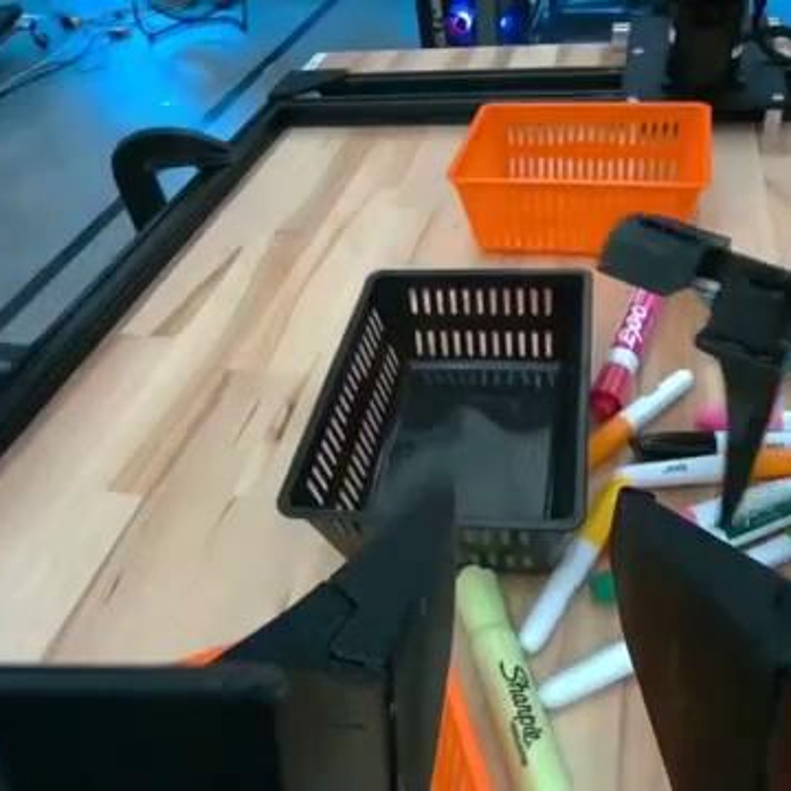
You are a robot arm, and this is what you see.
Aligning the fingers with the yellow-green marker at (504, 682), as seen in the wrist camera, takes a vertical move of 4.7 inches down.
In the pointing direction, the distance still to close between the jaws and the yellow-green marker at (504, 682) is 4.0 inches.
